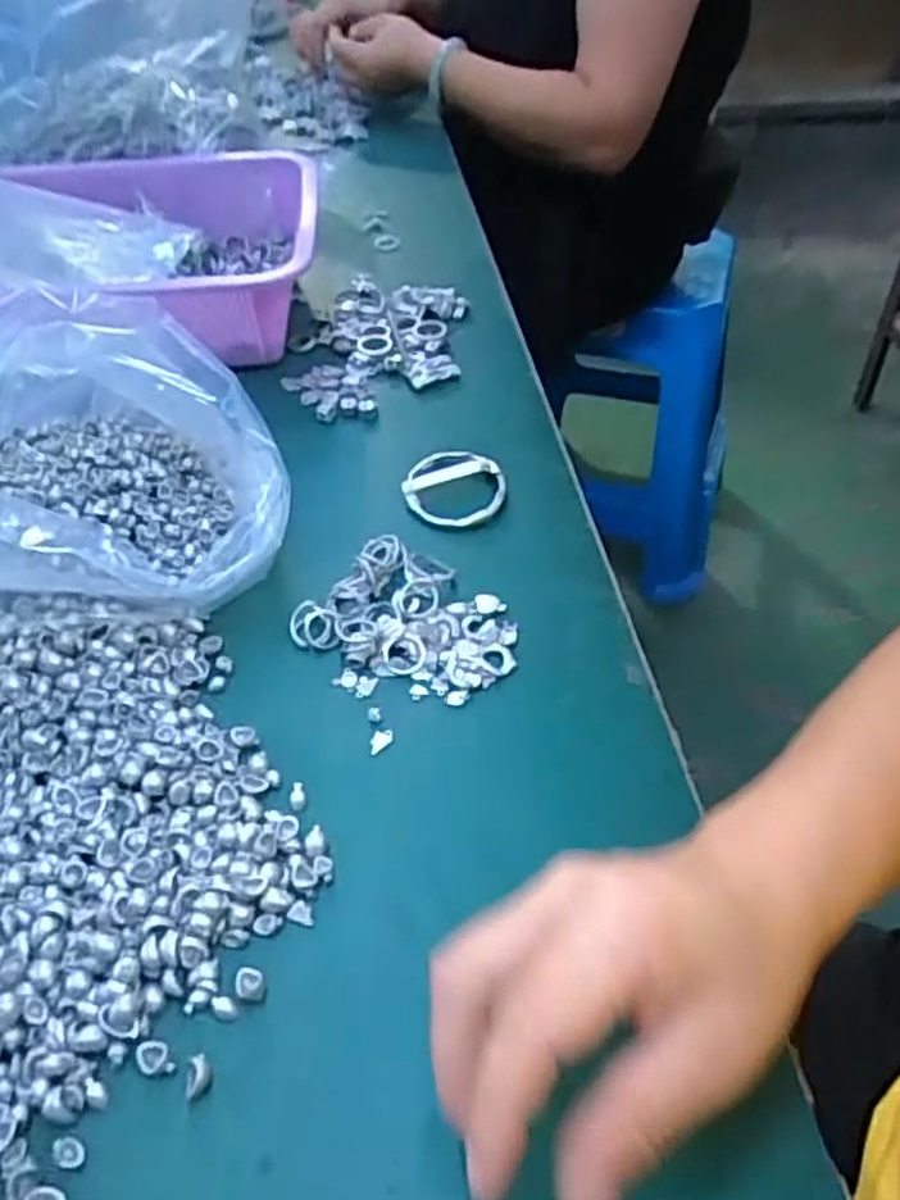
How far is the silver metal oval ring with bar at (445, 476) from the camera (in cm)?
52.5
